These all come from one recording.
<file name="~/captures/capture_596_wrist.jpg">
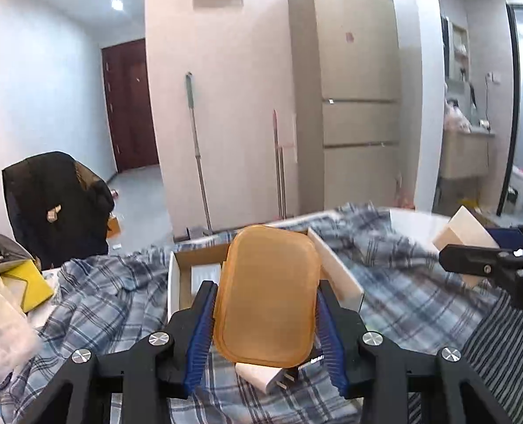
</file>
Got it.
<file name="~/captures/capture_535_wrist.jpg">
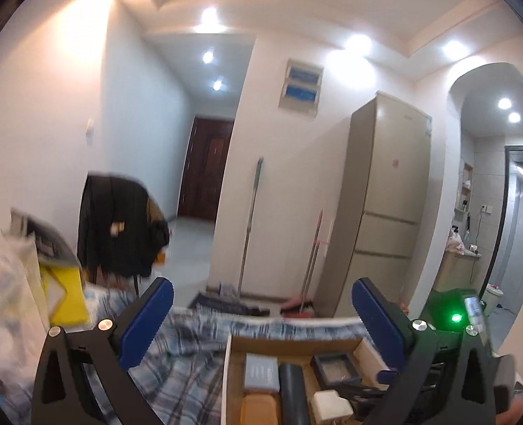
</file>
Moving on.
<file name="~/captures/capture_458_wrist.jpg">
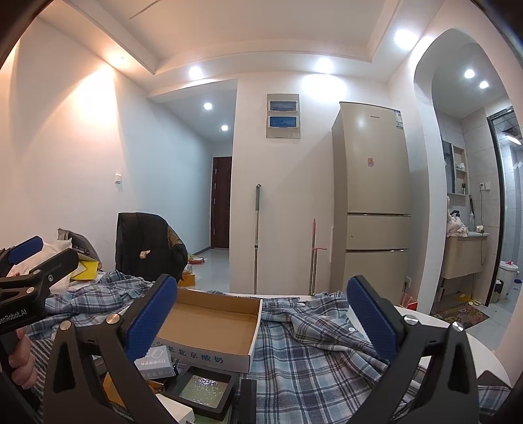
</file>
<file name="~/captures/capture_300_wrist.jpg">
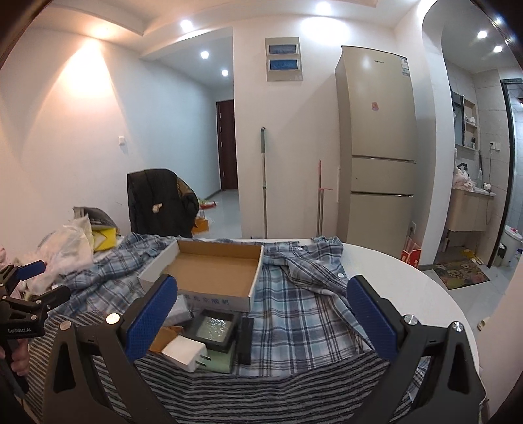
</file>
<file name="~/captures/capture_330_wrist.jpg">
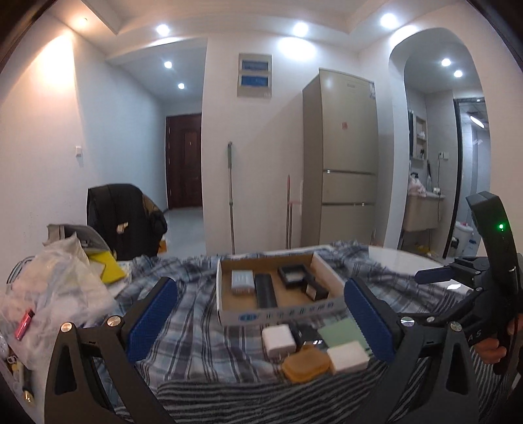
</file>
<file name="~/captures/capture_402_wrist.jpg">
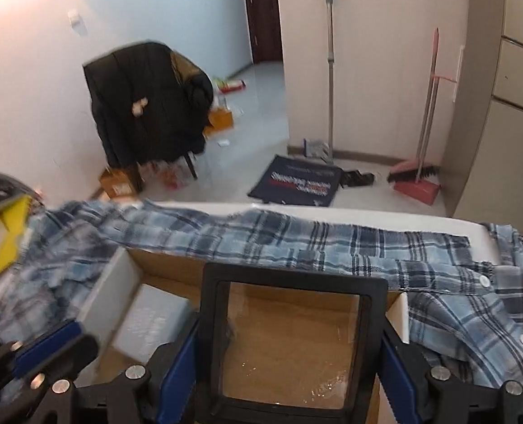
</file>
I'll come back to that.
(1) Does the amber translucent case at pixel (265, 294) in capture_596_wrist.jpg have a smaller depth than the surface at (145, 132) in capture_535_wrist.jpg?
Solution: Yes
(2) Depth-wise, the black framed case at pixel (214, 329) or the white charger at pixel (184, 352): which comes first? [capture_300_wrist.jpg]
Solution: The white charger
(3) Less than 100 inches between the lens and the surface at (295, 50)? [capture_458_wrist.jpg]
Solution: Yes
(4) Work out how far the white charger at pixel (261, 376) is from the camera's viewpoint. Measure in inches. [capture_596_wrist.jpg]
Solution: About 9.2 inches
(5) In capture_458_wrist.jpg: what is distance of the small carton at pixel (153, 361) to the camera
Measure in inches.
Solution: About 6.5 inches
